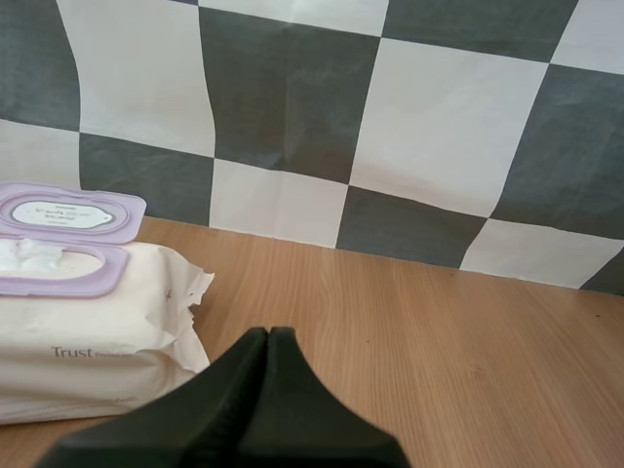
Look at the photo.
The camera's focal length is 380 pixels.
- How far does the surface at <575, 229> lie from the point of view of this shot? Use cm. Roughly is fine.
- 42 cm.
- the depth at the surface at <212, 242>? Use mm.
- 433 mm.
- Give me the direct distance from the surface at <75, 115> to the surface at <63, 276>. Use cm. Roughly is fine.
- 27 cm.
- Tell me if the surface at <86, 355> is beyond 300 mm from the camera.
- No.
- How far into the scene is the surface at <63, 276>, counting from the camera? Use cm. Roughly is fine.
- 23 cm.
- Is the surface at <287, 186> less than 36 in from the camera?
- Yes.
